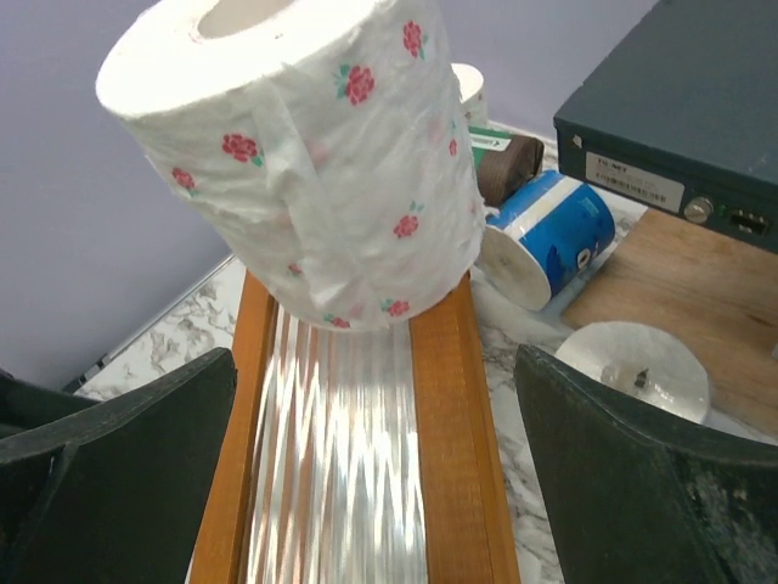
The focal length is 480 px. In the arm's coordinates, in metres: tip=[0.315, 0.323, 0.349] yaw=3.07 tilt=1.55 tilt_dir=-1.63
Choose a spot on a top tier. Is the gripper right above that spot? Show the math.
Top tier: at (450, 414)
Spot straight below the gripper: (407, 421)
Gap right in the image ≈ 0.018 m
Gap up in the image ≈ -0.003 m
Image right, in the arm's axes = (cos(yaw), sin(yaw)) = (cos(3.07), sin(3.07)) = (-0.997, 0.072)
Image up, in the arm's axes = (-sin(yaw), cos(yaw)) = (-0.072, -0.997)
Move = gap right × image right + gap up × image up = 0.018 × (-0.997, 0.072) + (-0.003) × (-0.072, -0.997) = (-0.018, 0.004) m
Goal = tip + move = (0.315, 0.323) + (-0.018, 0.004) = (0.297, 0.327) m
Distance to move = √((-0.018)² + 0.004²) = 0.018 m
Lined up (within 0.02 m)? 0.018 < 0.02, so yes
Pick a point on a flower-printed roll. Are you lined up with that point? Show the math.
Flower-printed roll: at (304, 158)
Spot straight below the gripper: (407, 421)
Gap right in the image ≈ -0.005 m
Gap up in the image ≈ 0.034 m
Image right, in the arm's axes = (cos(yaw), sin(yaw)) = (cos(3.07), sin(3.07)) = (-0.997, 0.072)
Image up, in the arm's axes = (-sin(yaw), cos(yaw)) = (-0.072, -0.997)
Move = gap right × image right + gap up × image up = -0.005 × (-0.997, 0.072) + 0.034 × (-0.072, -0.997) = (0.003, -0.034) m
Goal = tip + move = (0.315, 0.323) + (0.003, -0.034) = (0.318, 0.289) m
Distance to move = √(0.003² + (-0.034)²) = 0.034 m
Lined up (within 0.02 m)? 0.034 ≥ 0.02, so no
